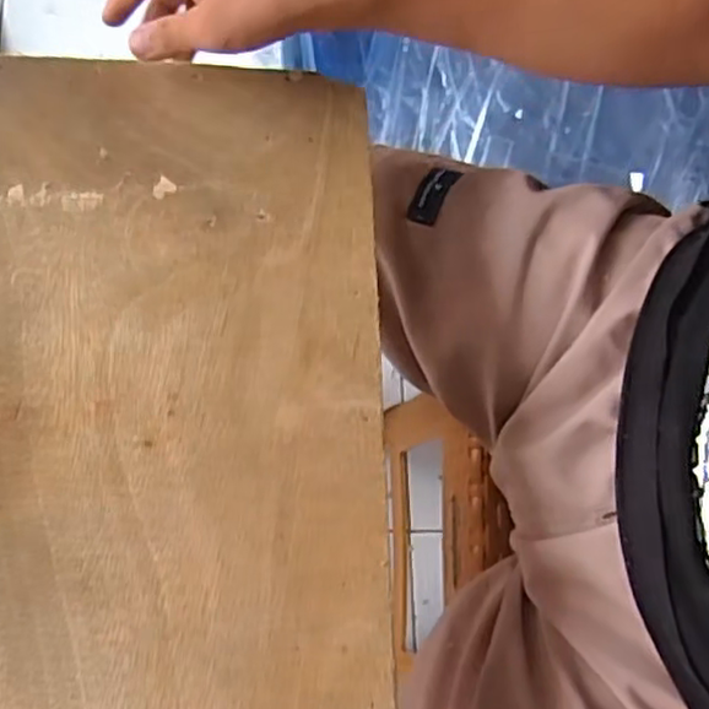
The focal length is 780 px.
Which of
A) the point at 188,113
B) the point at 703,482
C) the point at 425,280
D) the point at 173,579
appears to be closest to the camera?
the point at 173,579

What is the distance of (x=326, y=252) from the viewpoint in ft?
1.43

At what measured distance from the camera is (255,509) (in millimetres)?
390

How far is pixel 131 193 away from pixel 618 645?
0.38m

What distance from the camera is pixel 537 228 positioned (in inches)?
20.08

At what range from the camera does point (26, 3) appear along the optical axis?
1.33 metres

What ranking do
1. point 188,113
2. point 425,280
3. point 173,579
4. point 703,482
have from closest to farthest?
1. point 173,579
2. point 703,482
3. point 188,113
4. point 425,280

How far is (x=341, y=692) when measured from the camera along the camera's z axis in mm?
367

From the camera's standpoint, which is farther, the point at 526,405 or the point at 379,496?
the point at 526,405

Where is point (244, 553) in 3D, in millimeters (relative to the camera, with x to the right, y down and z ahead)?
(-56, 98, 383)

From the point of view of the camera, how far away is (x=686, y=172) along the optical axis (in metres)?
1.19

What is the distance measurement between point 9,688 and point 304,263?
0.847 feet

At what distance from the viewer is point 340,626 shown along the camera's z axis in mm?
376

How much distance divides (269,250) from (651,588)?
0.28 m

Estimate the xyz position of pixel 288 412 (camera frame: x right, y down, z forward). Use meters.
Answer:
(-0.037, 0.031, 0.405)

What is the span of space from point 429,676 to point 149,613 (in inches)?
9.42

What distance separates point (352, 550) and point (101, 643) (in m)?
0.13

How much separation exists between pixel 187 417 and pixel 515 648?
0.25 meters

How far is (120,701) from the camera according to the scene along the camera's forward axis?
35.8 cm

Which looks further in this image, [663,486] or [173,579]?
[663,486]

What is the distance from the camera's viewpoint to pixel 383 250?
1.777ft

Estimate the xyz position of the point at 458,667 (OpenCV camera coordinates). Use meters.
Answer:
(0.062, 0.197, 0.499)

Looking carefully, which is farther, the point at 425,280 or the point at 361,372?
the point at 425,280
